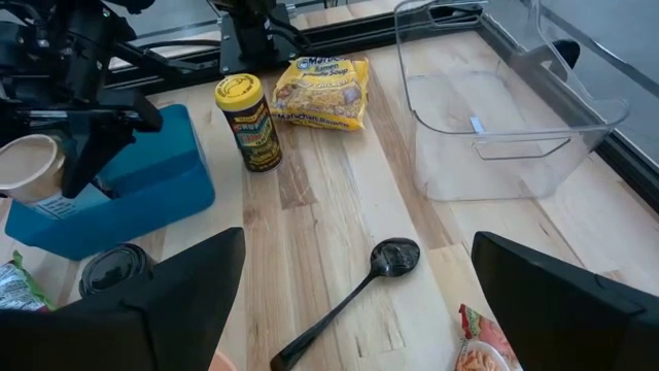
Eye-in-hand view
(1) Which word should not go in the gap of 'in real life, the lid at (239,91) is ___ than the yellow ramen soup packet at (319,96)', bigger or smaller?
Solution: bigger
(2) Would making a life-size cutout of the lid as large as the yellow ramen soup packet at (319,96) really is require scaling it down?
Solution: no
